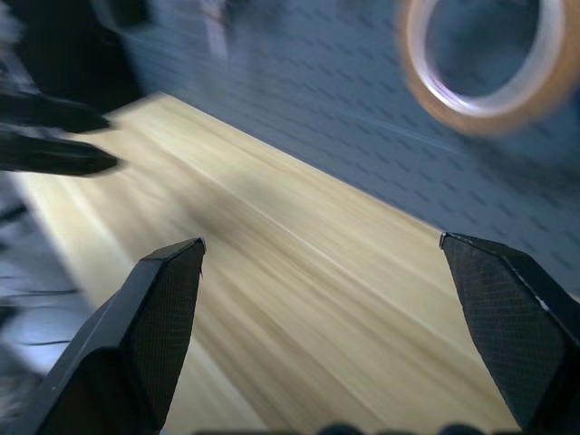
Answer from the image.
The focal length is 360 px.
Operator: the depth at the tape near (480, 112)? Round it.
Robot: 21cm.
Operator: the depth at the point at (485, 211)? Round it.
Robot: 30cm.
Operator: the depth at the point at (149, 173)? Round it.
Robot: 48cm.
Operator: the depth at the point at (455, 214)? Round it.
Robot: 33cm.
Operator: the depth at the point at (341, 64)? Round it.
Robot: 33cm.
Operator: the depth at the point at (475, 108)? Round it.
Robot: 22cm.
